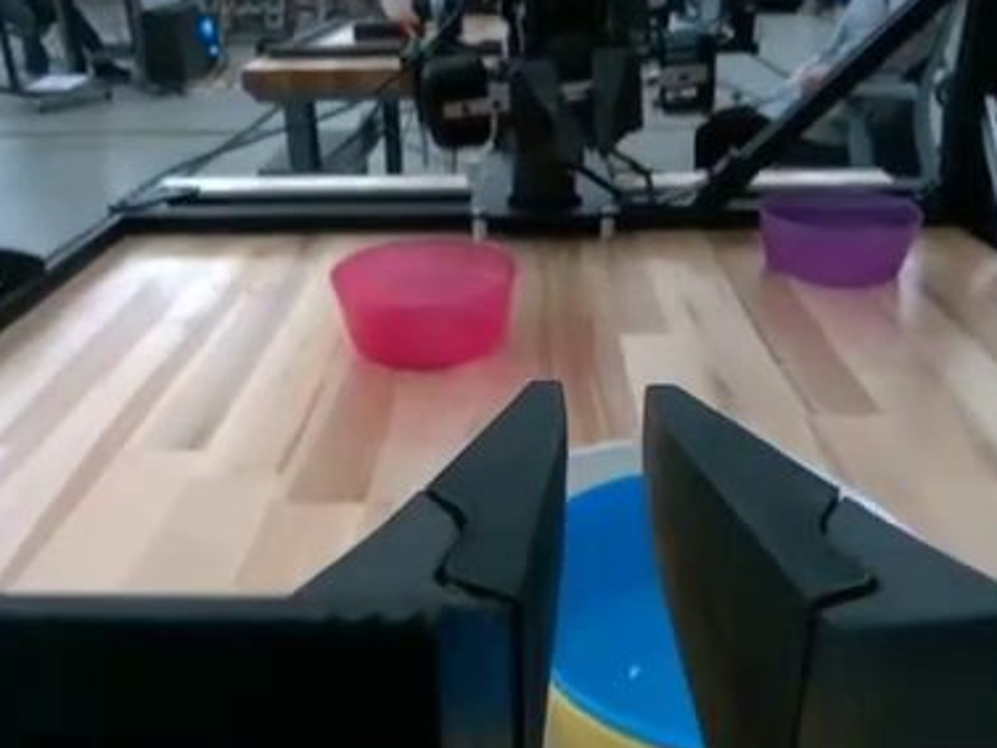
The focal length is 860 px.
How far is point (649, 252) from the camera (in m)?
0.729
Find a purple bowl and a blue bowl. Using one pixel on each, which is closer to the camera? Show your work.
Purple bowl: at (839, 255), depth: about 65.1 cm
Blue bowl: at (606, 596), depth: about 32.1 cm
Depths: 32.1 < 65.1
Closer: blue bowl
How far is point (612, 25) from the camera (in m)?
0.563
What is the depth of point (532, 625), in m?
0.061
